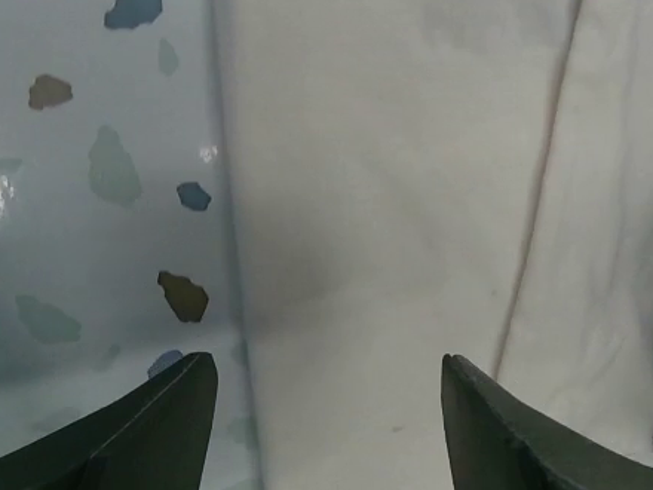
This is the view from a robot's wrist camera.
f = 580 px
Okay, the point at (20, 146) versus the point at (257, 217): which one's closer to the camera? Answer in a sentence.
The nearer to the camera, of the point at (20, 146) and the point at (257, 217), is the point at (20, 146).
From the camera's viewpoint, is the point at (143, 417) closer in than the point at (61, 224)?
yep
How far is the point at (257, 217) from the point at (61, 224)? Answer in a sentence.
distance from the point at (257, 217) to the point at (61, 224) is roughly 52 mm
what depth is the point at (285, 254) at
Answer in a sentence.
Looking through the camera, the point at (285, 254) is about 178 mm away.
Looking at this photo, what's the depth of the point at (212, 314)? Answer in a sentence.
The camera is separated from the point at (212, 314) by 177 mm.
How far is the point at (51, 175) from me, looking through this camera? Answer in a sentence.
Looking through the camera, the point at (51, 175) is about 149 mm away.
